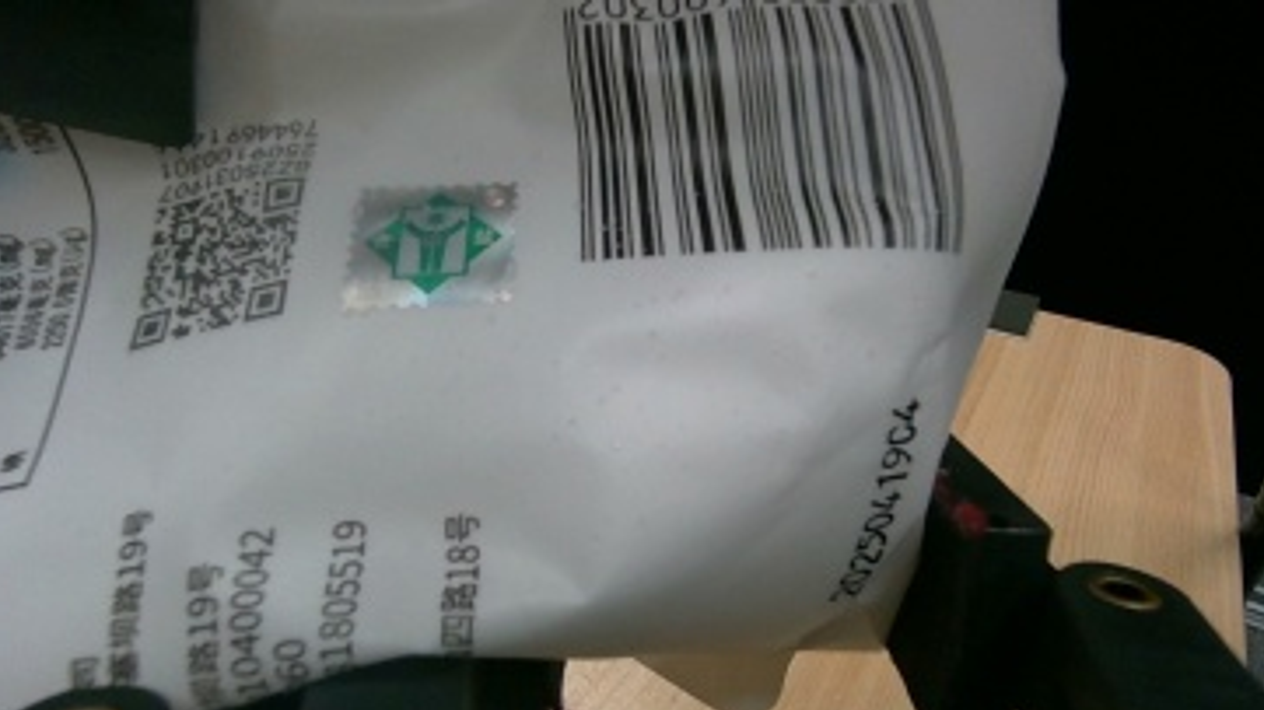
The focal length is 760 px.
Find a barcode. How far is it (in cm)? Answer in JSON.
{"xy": [768, 127], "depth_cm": 5.9}
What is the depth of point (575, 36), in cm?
6.1
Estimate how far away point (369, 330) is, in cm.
5.6
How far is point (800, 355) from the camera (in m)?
0.057
